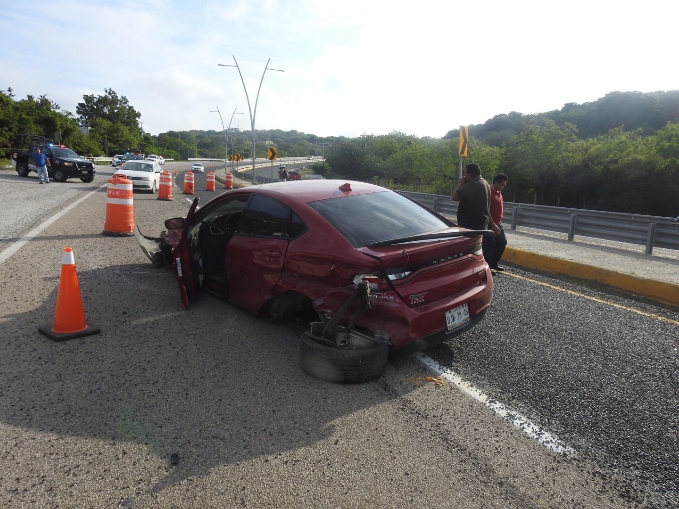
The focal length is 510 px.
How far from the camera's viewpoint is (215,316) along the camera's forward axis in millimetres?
5336

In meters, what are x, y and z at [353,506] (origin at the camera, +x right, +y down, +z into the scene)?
(0.07, 1.23, 2.50)

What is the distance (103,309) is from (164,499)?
3407 millimetres

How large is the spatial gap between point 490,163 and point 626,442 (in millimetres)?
58973

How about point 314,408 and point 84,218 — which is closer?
point 314,408

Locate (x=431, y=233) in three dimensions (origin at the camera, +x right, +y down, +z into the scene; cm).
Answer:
(79, -18, 440)

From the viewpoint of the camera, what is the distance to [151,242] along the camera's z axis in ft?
25.5

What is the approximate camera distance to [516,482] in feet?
8.89

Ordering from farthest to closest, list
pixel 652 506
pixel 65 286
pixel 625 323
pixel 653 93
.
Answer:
pixel 653 93 > pixel 625 323 > pixel 65 286 > pixel 652 506

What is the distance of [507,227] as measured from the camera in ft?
51.1

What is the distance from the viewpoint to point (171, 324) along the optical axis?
508 centimetres

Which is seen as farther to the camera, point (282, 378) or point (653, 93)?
point (653, 93)

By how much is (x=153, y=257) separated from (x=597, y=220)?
10.1 m

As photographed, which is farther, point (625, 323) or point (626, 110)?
point (626, 110)

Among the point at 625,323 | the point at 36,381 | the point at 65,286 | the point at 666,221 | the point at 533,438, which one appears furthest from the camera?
the point at 666,221

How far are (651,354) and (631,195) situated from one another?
43629 millimetres

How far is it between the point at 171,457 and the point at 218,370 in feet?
3.89

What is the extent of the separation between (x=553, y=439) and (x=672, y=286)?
462 centimetres

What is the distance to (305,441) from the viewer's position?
120 inches

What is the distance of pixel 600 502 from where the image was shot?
2553 millimetres

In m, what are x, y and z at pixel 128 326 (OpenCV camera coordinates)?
(-2.04, 0.70, 4.97)

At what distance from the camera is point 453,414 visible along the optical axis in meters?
3.40

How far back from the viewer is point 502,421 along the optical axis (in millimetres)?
3322
